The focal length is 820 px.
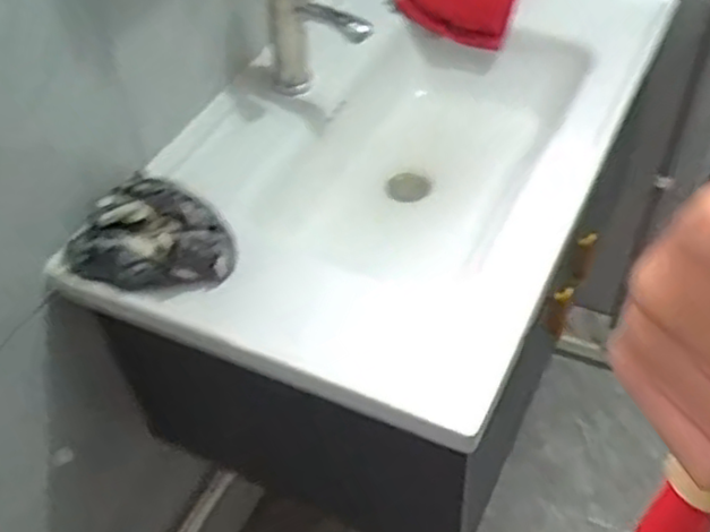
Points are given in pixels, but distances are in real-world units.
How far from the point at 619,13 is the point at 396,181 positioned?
428 millimetres

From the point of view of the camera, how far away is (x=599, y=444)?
5.032ft

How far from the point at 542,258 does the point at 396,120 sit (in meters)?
0.275

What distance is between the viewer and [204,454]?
3.877 ft

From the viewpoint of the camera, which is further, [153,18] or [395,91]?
[395,91]

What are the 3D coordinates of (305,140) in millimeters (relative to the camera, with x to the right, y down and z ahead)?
(-63, -159, 1041)

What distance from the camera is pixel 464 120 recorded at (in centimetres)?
113.3

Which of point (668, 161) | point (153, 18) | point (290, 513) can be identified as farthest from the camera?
point (290, 513)

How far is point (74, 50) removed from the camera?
0.896m

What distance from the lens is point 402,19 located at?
116.5 centimetres

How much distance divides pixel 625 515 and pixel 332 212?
0.848m

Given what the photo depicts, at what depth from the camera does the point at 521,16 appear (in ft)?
3.873

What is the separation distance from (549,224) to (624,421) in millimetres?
639

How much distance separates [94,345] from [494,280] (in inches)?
20.05

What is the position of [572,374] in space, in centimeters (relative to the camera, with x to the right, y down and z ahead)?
(46.9, 23.4, 174.4)

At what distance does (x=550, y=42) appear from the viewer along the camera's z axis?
46.34 inches

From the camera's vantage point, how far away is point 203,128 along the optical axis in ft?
3.221

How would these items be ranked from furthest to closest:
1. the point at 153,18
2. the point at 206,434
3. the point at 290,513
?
the point at 290,513
the point at 206,434
the point at 153,18

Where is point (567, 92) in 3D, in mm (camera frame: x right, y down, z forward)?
(305, -249, 1156)

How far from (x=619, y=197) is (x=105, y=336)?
835 millimetres

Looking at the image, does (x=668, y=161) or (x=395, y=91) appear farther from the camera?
(x=668, y=161)

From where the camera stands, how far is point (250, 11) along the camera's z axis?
101.3 cm
